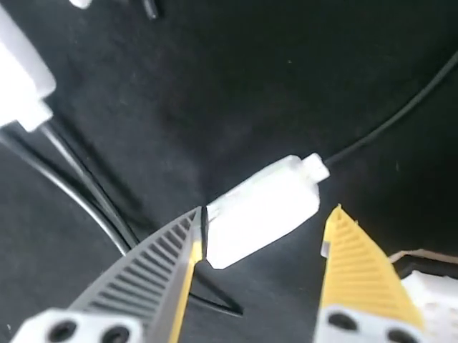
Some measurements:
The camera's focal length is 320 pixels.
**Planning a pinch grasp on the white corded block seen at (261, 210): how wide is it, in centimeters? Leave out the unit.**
3

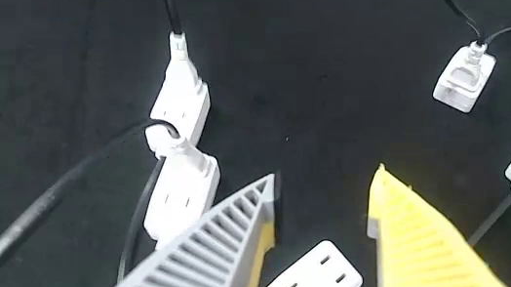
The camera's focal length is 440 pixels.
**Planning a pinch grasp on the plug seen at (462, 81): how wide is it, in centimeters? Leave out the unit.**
3

